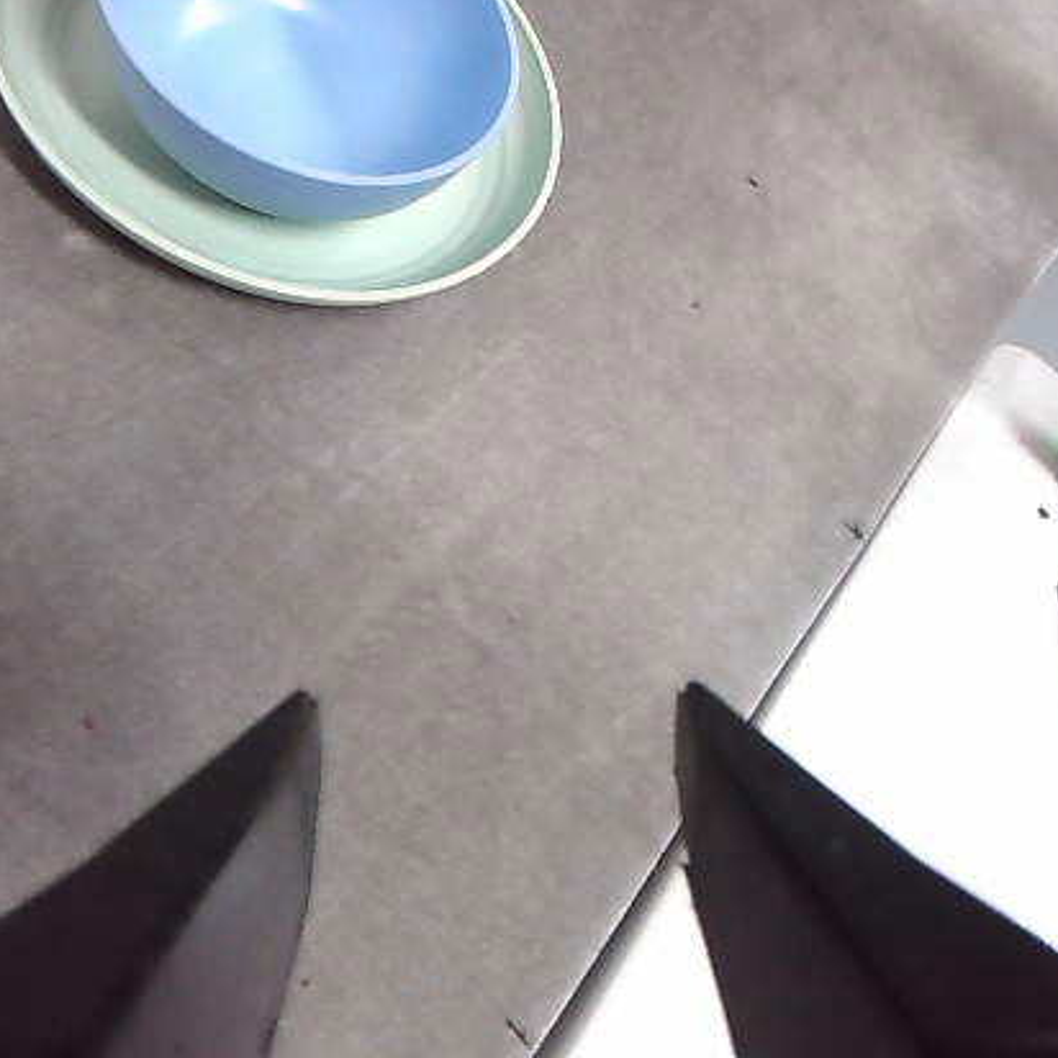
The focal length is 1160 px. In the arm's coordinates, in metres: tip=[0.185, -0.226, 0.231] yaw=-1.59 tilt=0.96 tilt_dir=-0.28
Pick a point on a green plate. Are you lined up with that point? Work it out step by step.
Green plate: pixel (47, 50)
Spot straight below the gripper: (217, 982)
Gap right in the image ~ -0.091 m
Gap up in the image ~ 0.266 m
Image right, in the arm's axes = (cos(yaw), sin(yaw)) = (cos(-1.59), sin(-1.59)) = (-0.019, -1.000)
Image up, in the arm's axes = (-sin(yaw), cos(yaw)) = (1.000, -0.019)
Move = gap right * image right + gap up * image up = -0.091 * (-0.019, -1.000) + 0.266 * (1.000, -0.019) = (0.268, 0.086) m
Goal = tip + move = (0.185, -0.226) + (0.268, 0.086) = (0.453, -0.140) m
Length of the move = sqrt(0.268**2 + 0.086**2) = 0.281 m
Lined up (within 0.02 m)? 0.281 >= 0.02, so no
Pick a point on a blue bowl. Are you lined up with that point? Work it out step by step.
Blue bowl: pixel (314, 37)
Spot straight below the gripper: (217, 982)
Gap right in the image ~ -0.008 m, after correcting for the viewing angle (in raw pixels, the point is right of the landing spot)
Gap up in the image ~ 0.308 m
Image right, in the arm's axes = (cos(yaw), sin(yaw)) = (cos(-1.59), sin(-1.59)) = (-0.019, -1.000)
Image up, in the arm's axes = (-sin(yaw), cos(yaw)) = (1.000, -0.019)
Move = gap right * image right + gap up * image up = -0.008 * (-0.019, -1.000) + 0.308 * (1.000, -0.019) = (0.308, 0.002) m
Goal = tip + move = (0.185, -0.226) + (0.308, 0.002) = (0.493, -0.224) m
Length of the move = sqrt(0.308**2 + 0.002**2) = 0.308 m
Lined up (within 0.02 m)? 0.308 >= 0.02, so no
